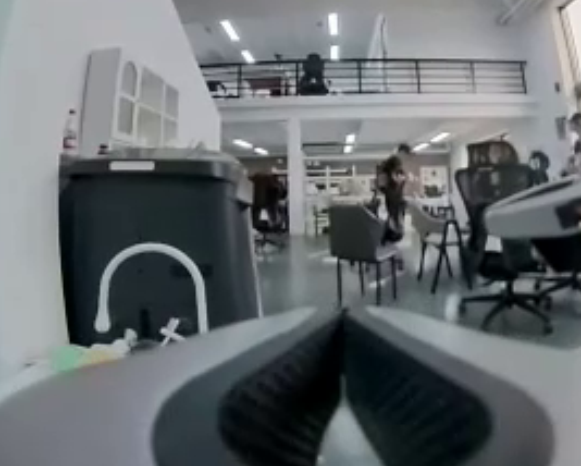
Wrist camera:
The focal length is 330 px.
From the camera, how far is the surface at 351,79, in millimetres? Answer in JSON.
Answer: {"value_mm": 5993}
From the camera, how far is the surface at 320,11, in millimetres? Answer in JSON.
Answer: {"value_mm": 5187}
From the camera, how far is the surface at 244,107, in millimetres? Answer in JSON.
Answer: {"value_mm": 5992}
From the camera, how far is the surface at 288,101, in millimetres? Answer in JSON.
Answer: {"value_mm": 5899}
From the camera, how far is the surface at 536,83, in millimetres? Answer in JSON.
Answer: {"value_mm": 5096}
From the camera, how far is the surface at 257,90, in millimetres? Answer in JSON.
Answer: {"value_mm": 6099}
